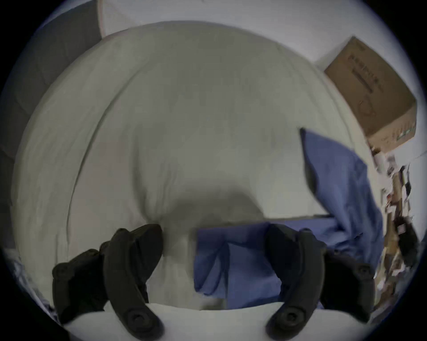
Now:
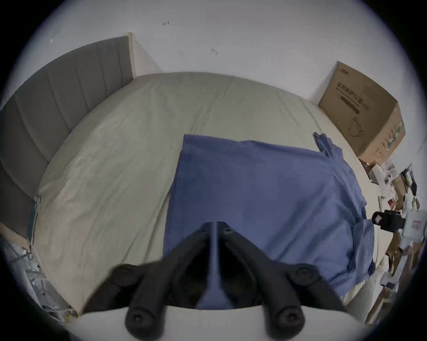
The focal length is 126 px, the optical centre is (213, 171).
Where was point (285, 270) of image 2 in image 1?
on the gripper
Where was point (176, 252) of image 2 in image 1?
on the gripper
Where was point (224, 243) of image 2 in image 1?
on the gripper
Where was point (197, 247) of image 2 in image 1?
on the gripper
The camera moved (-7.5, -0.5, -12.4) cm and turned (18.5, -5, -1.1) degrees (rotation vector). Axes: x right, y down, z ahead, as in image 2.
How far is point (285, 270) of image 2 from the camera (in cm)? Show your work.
In image 1: it moves with the camera, so can't triangulate
Depth ≈ 4.7 cm
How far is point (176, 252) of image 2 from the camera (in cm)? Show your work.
In image 1: it moves with the camera, so can't triangulate
Depth ≈ 6.5 cm
